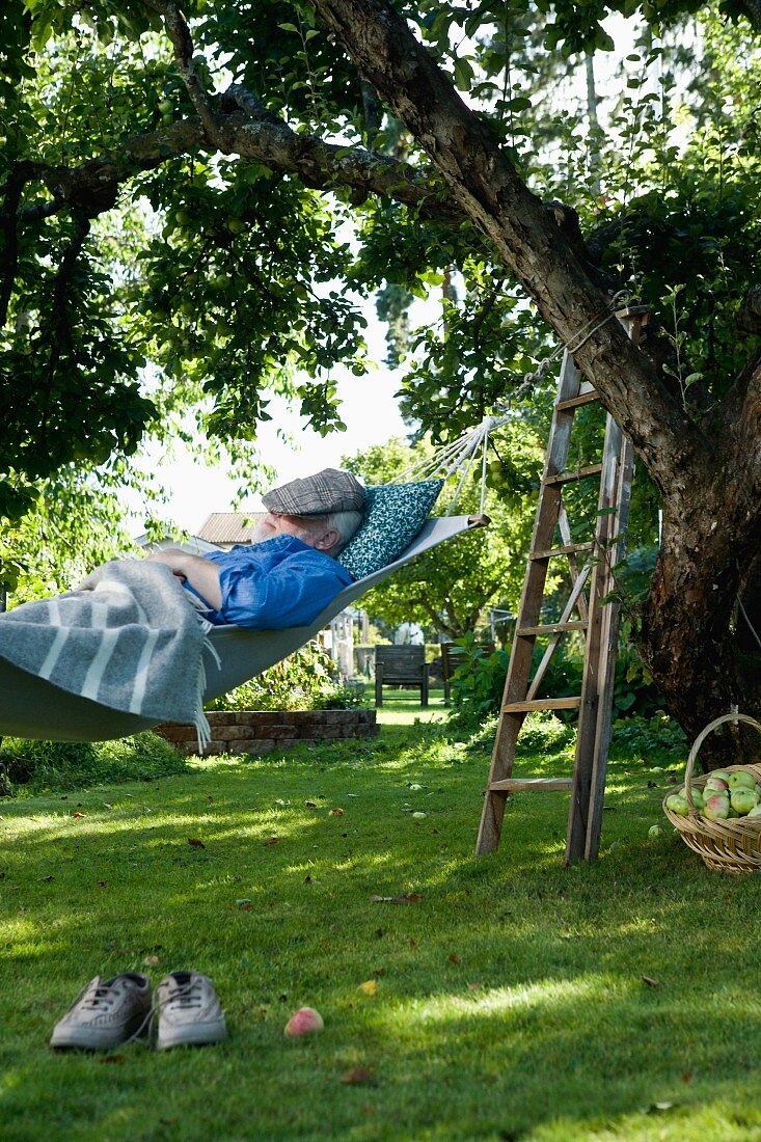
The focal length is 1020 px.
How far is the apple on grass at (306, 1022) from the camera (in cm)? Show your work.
Edges: (284, 1027), (323, 1026)
True size ≈ 7.8 cm
Size in pixels = √((323 − 284)² + (1027 − 1026)²) = 39 px
Distance from the camera = focal length × true size ÷ size in pixels = 1020 × 7.8 ÷ 39 = 204.0 cm
